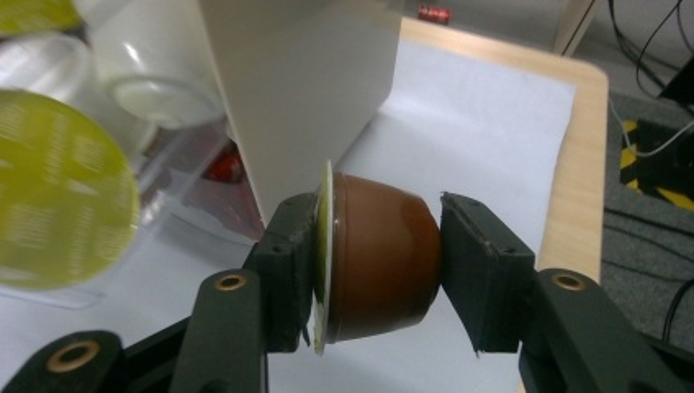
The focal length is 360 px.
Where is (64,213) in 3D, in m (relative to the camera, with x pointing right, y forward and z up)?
(-0.081, 0.101, -0.005)

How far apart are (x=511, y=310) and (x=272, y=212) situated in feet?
0.409

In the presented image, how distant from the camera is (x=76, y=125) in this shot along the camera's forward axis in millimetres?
106

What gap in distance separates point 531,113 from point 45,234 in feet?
1.049

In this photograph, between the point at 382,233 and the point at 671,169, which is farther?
the point at 671,169

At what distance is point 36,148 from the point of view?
0.324 feet

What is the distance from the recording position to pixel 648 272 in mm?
932

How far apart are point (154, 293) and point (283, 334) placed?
162 mm

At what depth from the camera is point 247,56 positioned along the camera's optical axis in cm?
11.7

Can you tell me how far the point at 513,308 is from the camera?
7.2 cm

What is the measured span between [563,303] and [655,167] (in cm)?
139.5

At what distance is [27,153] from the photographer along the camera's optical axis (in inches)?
3.82

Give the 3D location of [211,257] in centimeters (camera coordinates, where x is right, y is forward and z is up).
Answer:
(-8.2, 21.6, -3.8)

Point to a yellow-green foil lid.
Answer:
(323, 252)

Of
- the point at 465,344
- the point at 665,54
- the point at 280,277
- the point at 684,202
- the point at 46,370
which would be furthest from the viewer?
the point at 665,54

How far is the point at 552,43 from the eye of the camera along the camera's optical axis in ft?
4.936

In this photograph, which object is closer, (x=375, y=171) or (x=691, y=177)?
(x=375, y=171)

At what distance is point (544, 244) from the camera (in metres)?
0.239
